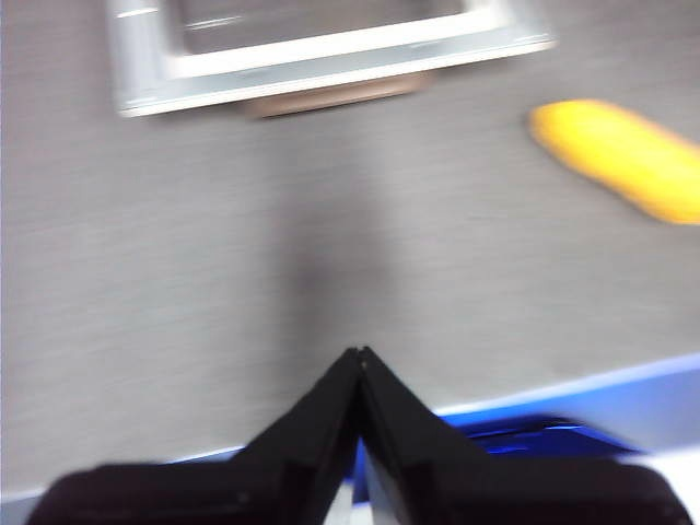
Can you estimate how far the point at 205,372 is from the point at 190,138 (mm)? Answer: 173 mm
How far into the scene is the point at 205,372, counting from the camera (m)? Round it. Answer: 0.32 m
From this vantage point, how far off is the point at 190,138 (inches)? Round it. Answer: 15 in
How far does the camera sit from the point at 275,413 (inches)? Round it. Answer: 12 in
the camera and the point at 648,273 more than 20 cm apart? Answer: Yep
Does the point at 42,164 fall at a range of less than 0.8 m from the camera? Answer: Yep
